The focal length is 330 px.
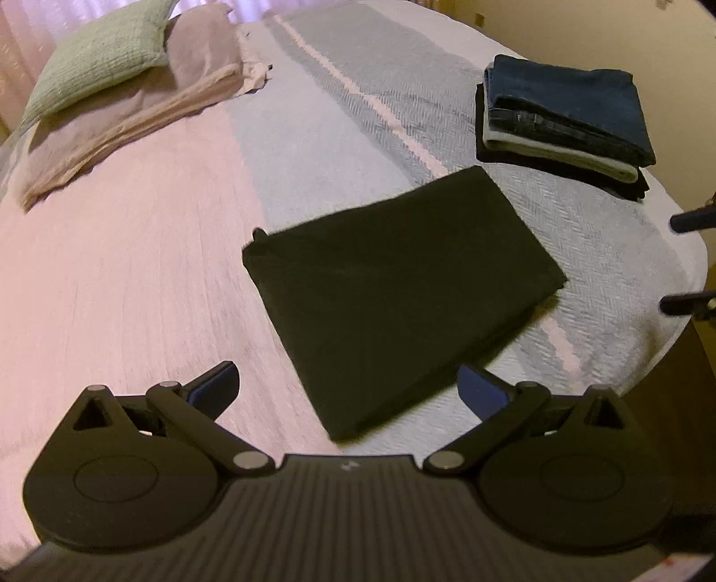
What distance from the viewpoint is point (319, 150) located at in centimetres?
53.6

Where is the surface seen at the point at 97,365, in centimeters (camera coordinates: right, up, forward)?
(-34.9, -10.1, 35.8)

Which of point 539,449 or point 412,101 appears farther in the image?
point 412,101

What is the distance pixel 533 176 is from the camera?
1.542 feet

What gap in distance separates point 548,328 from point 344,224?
0.270 m

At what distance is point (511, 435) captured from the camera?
2.78 inches

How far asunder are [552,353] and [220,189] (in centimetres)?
53.2

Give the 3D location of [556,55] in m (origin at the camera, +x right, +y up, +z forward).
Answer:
(1.075, 1.235, 1.176)

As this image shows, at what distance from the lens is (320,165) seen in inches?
20.34

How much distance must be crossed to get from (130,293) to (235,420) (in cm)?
24.5

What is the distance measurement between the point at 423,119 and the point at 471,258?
0.361 meters

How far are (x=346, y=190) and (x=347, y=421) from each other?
1.088ft

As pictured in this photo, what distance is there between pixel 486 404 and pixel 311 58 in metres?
0.928

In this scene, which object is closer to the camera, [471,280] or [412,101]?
[471,280]

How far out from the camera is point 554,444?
0.061 meters

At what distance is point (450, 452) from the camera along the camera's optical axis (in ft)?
0.216

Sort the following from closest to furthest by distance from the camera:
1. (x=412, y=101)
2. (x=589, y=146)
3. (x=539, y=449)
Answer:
(x=539, y=449)
(x=589, y=146)
(x=412, y=101)

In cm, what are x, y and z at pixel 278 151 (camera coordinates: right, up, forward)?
(-12.7, 24.4, 54.3)

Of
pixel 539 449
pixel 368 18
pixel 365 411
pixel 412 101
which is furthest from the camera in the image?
pixel 368 18

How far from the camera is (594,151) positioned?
403 mm

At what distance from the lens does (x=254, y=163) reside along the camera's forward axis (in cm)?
53.2

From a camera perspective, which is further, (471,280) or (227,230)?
(227,230)

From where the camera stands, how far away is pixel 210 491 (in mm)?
52
